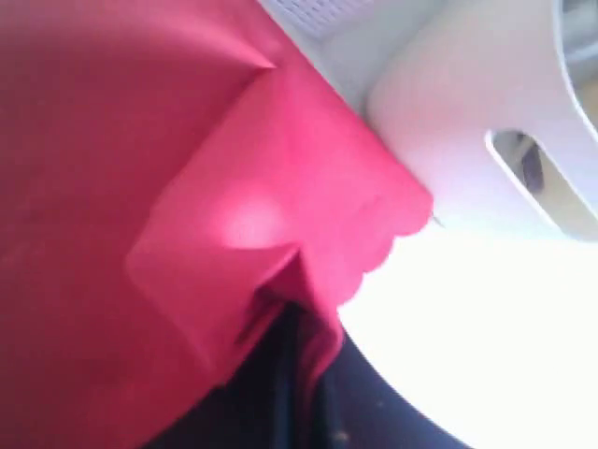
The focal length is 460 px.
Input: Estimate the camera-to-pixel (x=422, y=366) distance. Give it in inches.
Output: Roughly 12.1 inches from the viewpoint.
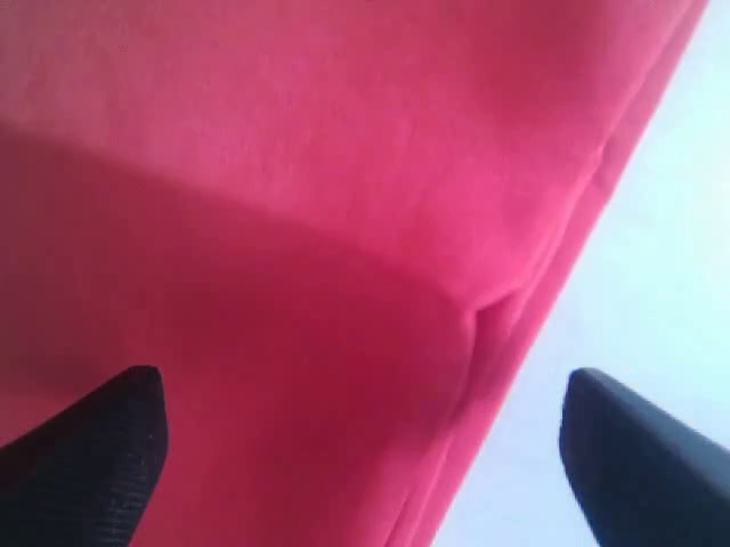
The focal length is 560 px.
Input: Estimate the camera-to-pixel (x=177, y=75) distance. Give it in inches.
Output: Roughly 4.3 inches from the viewpoint.
